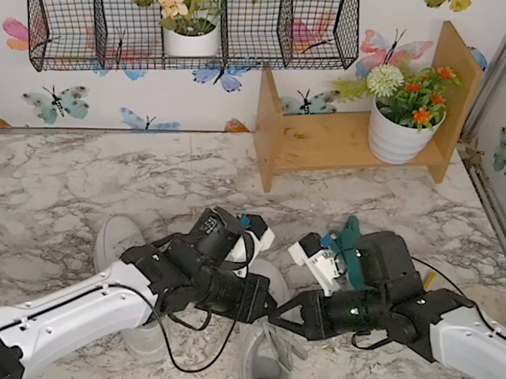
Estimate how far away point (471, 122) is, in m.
1.23
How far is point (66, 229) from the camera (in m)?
1.07
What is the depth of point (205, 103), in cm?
115.8
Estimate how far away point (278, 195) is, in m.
1.12
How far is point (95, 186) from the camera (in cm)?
114.0
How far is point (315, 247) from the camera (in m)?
0.78
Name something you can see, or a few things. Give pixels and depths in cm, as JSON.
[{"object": "wooden shelf stand", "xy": [309, 142], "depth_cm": 111.5}, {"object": "white pot orange flowers", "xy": [405, 112], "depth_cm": 102.3}]
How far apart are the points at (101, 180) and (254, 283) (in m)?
0.52
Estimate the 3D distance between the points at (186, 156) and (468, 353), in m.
0.73
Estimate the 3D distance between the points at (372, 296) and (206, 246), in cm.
24.8
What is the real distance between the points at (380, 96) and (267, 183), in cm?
27.3
